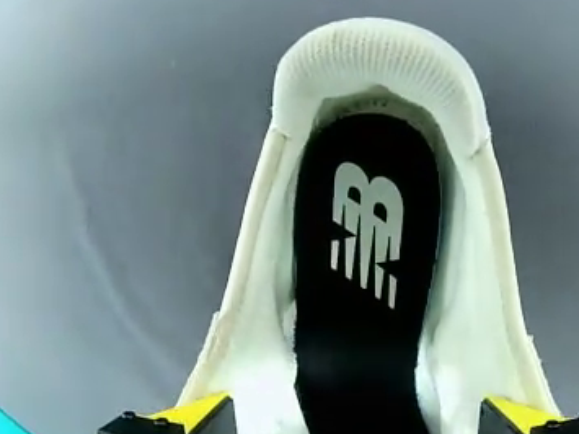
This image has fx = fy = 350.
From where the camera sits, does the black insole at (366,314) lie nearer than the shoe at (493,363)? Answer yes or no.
no

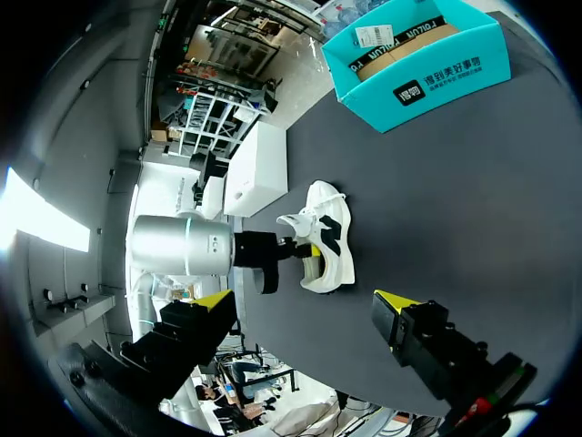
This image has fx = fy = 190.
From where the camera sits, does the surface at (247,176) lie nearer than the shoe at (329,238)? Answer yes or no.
no

